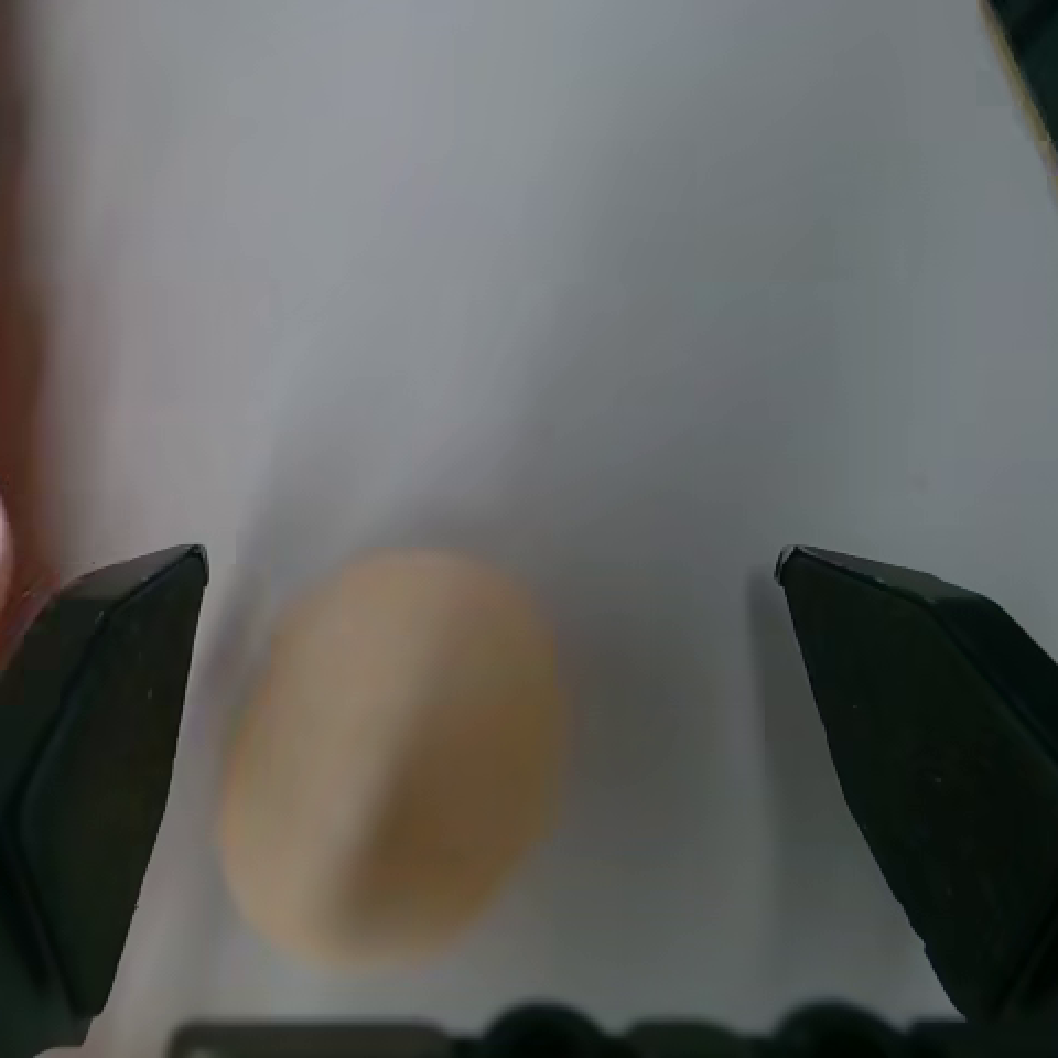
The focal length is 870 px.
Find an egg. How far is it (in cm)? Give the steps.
Pixel: (391, 752)
Endpoints: (376, 962), (412, 550)
Span in pixels = √((412 − 376)² + (962 − 550)²) = 414 px
True span ≈ 5.0 cm
Distance = focal length × true span / span in pixels = 870 × 5.0 / 414 = 10.5 cm
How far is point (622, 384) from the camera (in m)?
0.12
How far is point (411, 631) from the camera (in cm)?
11.0
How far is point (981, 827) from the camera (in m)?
0.07
